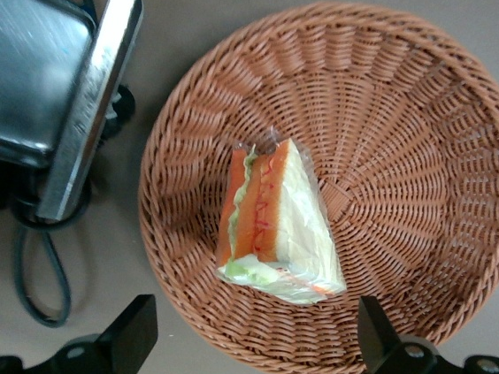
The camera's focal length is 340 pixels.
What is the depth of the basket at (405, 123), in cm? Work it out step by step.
True span: about 25.0 cm
Edges: (263, 18), (374, 295)
Apparent span = sqrt((374 - 263)^2 + (295 - 18)^2) = 298 px
Depth = focal length * true span / apparent span = 340 * 25.0 / 298 = 28.5 cm
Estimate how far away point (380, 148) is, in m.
0.28
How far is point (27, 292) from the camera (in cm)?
31.7
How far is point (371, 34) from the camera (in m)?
0.24
